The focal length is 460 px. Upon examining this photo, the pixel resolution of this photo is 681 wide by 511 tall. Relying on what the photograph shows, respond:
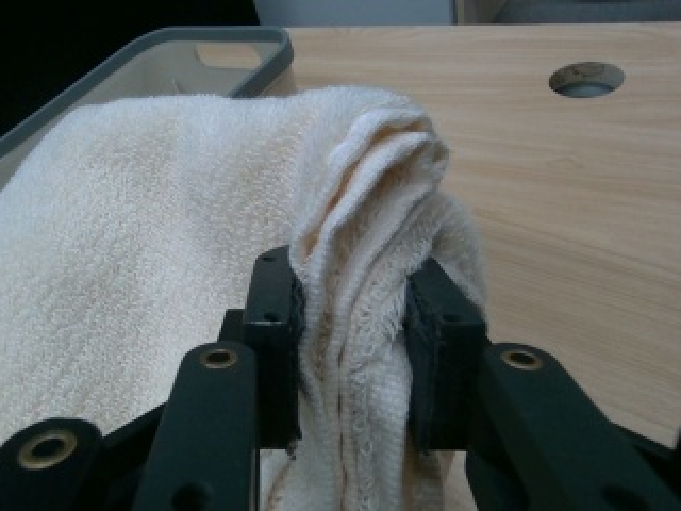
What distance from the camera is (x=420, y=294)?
8.4cm

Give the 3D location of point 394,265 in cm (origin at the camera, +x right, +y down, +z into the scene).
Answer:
(1.0, 0.2, 9.3)

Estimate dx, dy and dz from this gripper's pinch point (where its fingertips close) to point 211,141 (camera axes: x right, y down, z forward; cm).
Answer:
(-3.6, -3.9, 1.6)

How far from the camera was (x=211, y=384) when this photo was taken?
6.2cm

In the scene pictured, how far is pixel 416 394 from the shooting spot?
0.276 feet

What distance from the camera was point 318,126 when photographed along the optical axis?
4.06 inches

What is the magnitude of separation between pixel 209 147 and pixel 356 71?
368 mm

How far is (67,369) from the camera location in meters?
0.106

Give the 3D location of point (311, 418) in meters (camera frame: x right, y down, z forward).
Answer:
(-0.005, 0.030, 0.086)

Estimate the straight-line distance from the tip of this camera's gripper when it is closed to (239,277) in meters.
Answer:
0.025

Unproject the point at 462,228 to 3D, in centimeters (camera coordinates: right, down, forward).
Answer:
(2.7, -0.6, 10.6)

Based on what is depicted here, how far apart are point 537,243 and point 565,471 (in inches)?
9.60

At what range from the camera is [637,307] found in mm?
238

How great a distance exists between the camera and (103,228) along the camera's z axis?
127 mm

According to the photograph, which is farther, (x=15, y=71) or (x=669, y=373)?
(x=15, y=71)

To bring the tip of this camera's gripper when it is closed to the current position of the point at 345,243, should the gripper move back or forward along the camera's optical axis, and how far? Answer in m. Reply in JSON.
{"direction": "back", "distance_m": 0.021}

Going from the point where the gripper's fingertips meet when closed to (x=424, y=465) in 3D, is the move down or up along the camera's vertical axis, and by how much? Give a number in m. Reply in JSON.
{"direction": "down", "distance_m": 0.033}

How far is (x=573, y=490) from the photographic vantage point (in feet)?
0.157

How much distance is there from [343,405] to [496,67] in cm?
39.3

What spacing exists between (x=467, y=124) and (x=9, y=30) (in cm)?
103.9

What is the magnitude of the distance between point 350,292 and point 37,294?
0.084m

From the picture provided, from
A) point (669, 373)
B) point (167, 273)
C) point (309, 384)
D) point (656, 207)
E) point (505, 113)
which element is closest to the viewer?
point (309, 384)

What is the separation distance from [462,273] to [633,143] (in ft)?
0.875

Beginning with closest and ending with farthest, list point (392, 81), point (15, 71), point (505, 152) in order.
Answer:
point (505, 152)
point (392, 81)
point (15, 71)

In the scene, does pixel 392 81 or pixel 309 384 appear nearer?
pixel 309 384

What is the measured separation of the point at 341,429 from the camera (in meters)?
0.086
